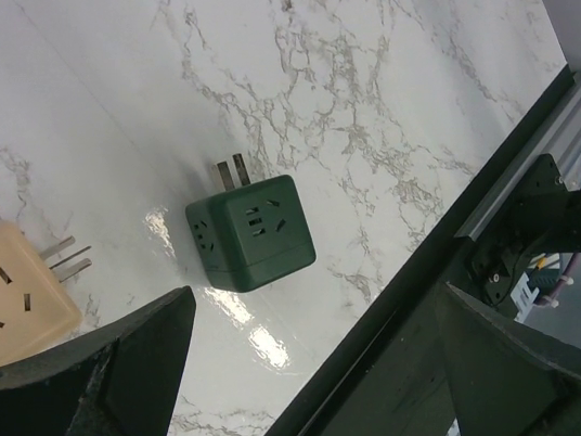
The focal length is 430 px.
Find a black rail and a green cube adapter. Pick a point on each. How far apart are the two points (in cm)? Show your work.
Black rail: pixel (398, 340), depth ≈ 36.9 cm
Green cube adapter: pixel (252, 230), depth ≈ 23.7 cm
Offset in the image plane ≈ 14.0 cm
Depth offset = 36.9 - 23.7 = 13.2 cm
Total distance = √(offset in the image plane² + depth offset²) = √(14.0² + 13.2²) = 19.2 cm
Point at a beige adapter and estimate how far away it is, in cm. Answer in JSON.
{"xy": [8, 295], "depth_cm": 17.6}
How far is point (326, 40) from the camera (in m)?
0.340
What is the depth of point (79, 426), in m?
0.078
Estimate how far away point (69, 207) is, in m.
0.239
